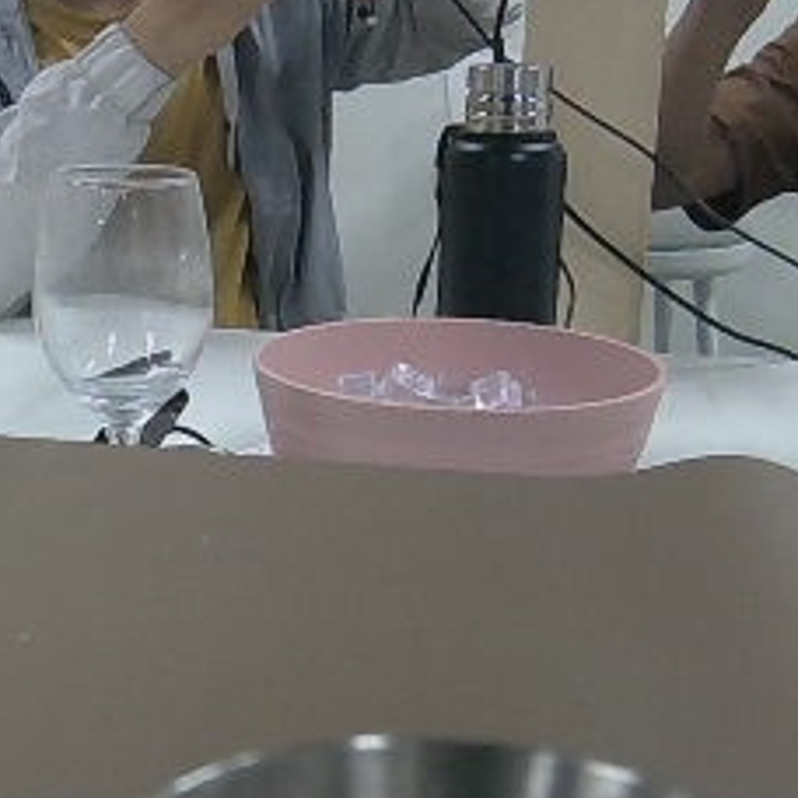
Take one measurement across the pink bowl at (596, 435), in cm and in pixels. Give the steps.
True size ~ 18.0 cm
Opposite edges: (255, 382), (657, 406)
Apparent size = sqrt((657 - 255)**2 + (406 - 382)**2) = 403 px
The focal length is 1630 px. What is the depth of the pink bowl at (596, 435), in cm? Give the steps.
Distance = focal length * true size / apparent size = 1630 * 18.0 / 403 = 72.8 cm
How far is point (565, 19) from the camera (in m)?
1.105
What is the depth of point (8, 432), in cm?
100.7
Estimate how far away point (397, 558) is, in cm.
49.7
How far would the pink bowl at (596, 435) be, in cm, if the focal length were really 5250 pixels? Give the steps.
Distance = focal length * true size / apparent size = 5250 * 18.0 / 403 = 234.5 cm
